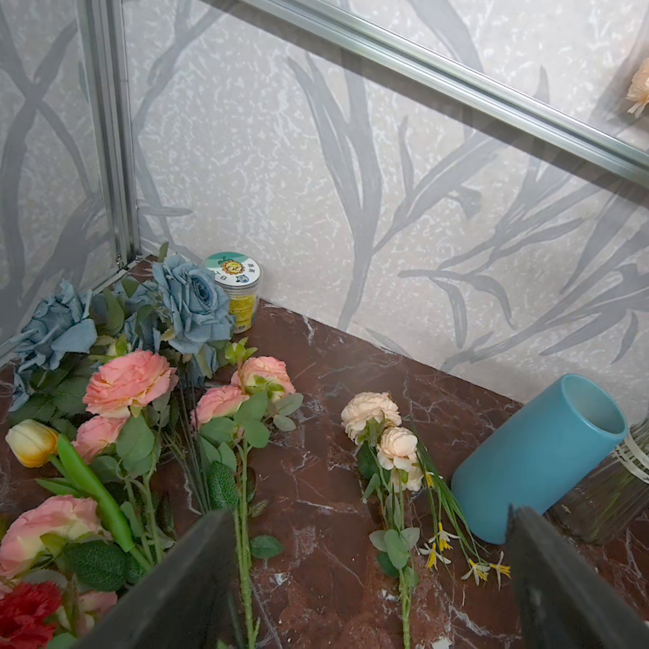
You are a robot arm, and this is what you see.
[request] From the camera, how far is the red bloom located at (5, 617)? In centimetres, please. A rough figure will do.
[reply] Roughly 22 cm from the viewpoint.
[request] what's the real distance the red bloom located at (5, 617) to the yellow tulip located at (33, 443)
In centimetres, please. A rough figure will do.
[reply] It's about 16 cm.
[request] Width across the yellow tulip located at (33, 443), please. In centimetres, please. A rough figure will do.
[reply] Probably around 4 cm.
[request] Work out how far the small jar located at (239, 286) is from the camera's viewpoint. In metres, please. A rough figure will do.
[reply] It's 0.51 m away.
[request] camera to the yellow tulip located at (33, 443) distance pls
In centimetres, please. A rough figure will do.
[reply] 33 cm.
